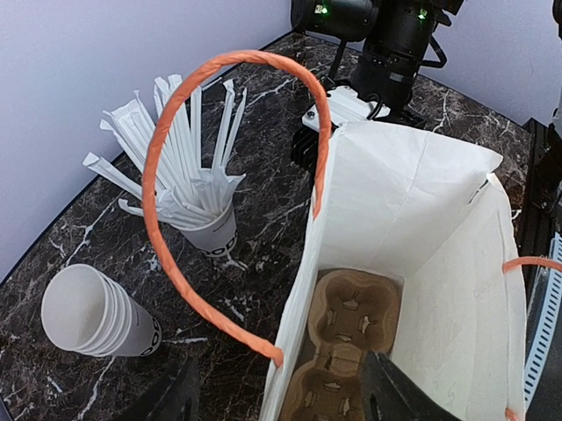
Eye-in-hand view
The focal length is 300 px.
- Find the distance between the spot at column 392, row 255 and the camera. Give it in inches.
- 11.1 inches.
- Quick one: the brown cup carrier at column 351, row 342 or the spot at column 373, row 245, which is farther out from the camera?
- The brown cup carrier at column 351, row 342.
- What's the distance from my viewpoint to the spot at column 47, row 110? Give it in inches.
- 15.7 inches.
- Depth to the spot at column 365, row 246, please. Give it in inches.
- 11.1 inches.
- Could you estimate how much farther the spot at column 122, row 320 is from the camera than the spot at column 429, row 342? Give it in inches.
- 1.9 inches.
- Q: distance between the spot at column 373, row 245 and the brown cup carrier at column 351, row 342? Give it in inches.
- 5.2 inches.
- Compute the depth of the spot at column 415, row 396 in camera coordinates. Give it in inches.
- 2.4 inches.
